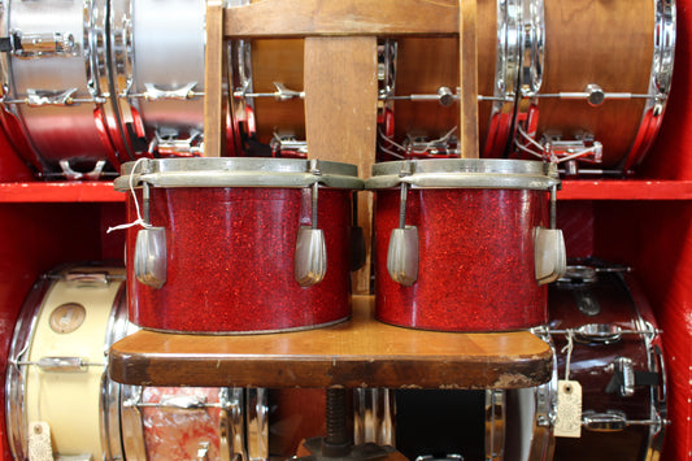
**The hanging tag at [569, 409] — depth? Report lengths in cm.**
approximately 101.7 centimetres

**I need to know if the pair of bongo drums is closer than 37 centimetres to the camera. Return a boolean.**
false

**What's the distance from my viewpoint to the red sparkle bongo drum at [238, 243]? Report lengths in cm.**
approximately 71.9 centimetres

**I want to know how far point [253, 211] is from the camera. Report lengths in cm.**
approximately 71.9 centimetres

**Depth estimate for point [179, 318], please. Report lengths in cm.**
approximately 73.1 centimetres

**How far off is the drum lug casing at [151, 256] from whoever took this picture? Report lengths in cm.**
approximately 71.4 centimetres

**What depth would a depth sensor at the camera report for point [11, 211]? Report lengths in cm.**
approximately 109.0 centimetres

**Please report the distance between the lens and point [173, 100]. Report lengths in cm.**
approximately 106.0 centimetres

